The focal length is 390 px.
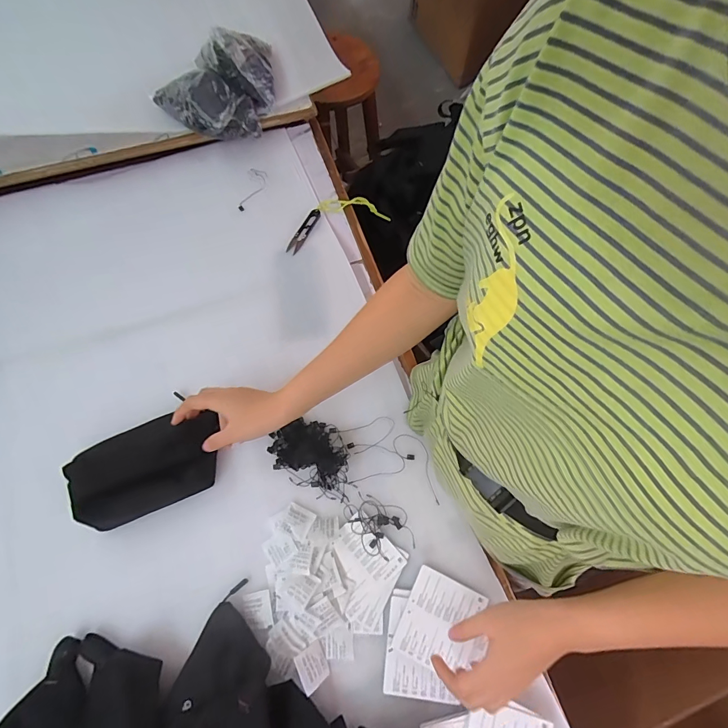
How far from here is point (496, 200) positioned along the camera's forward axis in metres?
0.229

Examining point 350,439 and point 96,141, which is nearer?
point 350,439

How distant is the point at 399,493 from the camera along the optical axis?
535 millimetres

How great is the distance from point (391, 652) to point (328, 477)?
0.219m

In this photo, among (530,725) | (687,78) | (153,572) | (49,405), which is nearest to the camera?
(687,78)

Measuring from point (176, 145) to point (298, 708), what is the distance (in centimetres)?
87.3

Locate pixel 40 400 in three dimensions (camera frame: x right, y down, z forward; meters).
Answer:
(-0.478, 0.054, 0.572)

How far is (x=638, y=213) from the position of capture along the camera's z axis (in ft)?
0.576

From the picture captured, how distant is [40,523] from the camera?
541 millimetres

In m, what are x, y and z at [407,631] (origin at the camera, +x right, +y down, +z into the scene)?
(0.053, 0.325, 0.472)

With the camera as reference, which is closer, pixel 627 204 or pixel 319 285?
pixel 627 204

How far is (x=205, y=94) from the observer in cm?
64.0

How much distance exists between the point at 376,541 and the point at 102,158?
77.8cm

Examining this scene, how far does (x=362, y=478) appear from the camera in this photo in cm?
54.1

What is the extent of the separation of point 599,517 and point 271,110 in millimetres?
796

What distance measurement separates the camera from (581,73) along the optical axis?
17.7cm

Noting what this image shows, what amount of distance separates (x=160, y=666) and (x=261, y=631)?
0.111m

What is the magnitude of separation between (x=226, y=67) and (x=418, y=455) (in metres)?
0.707

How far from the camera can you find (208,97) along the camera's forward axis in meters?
0.641

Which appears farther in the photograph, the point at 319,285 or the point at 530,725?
the point at 319,285

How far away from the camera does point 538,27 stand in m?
0.186

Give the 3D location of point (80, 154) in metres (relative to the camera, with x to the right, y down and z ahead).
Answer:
(-0.495, -0.366, 0.676)

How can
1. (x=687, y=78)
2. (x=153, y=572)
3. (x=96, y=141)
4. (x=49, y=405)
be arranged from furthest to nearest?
(x=96, y=141) → (x=49, y=405) → (x=153, y=572) → (x=687, y=78)
